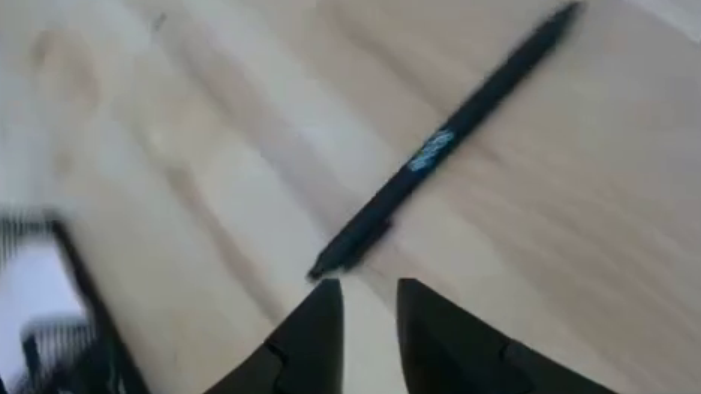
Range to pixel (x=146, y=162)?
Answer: 26.7 centimetres
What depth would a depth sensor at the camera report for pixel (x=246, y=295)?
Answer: 22.9 centimetres
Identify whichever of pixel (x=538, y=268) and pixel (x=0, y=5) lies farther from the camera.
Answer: Pixel (x=0, y=5)
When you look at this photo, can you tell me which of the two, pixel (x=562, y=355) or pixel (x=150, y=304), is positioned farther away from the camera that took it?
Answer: Pixel (x=150, y=304)
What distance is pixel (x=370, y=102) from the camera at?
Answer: 21.6 centimetres
